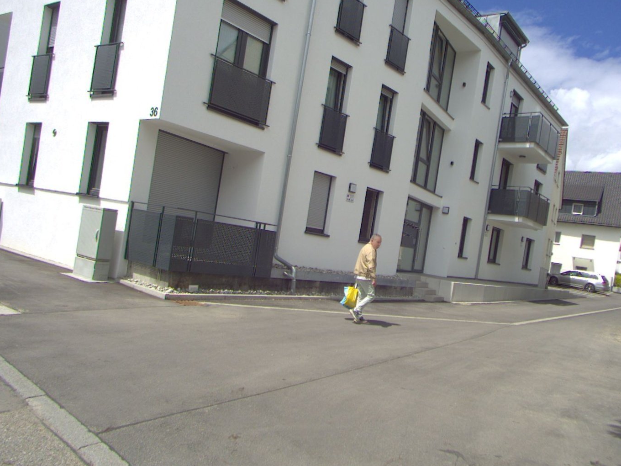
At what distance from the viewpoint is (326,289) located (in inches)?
450

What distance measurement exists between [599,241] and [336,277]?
38.5 metres

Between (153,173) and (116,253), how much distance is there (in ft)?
5.87

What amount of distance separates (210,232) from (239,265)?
40.0 inches

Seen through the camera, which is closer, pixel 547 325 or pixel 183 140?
pixel 183 140

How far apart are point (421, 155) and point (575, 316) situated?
803 centimetres

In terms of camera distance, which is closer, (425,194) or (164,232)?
(164,232)

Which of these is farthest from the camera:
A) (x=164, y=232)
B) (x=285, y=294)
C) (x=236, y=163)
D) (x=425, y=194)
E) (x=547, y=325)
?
(x=425, y=194)

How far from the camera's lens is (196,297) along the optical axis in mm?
8767

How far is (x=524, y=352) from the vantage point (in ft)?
25.2

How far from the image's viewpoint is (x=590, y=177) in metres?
44.2

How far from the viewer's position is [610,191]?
41989 mm

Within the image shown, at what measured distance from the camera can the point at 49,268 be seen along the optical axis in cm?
1002

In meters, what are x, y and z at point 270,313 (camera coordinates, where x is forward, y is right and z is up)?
(8.47, -0.75, -1.45)

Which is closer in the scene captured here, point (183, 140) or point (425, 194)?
point (183, 140)

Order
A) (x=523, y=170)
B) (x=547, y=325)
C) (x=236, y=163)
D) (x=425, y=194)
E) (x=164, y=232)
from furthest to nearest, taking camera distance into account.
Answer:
(x=523, y=170) > (x=425, y=194) > (x=547, y=325) > (x=236, y=163) > (x=164, y=232)

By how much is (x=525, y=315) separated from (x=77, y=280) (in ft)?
40.4

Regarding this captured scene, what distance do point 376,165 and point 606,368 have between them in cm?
790

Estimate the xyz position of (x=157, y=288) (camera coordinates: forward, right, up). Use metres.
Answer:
(8.80, -2.90, -1.02)

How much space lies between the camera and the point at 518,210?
19.7 meters

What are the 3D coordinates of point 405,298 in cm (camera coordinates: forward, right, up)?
(1338, 287, -188)

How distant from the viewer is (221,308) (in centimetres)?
837

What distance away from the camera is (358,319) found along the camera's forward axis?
28.2 ft
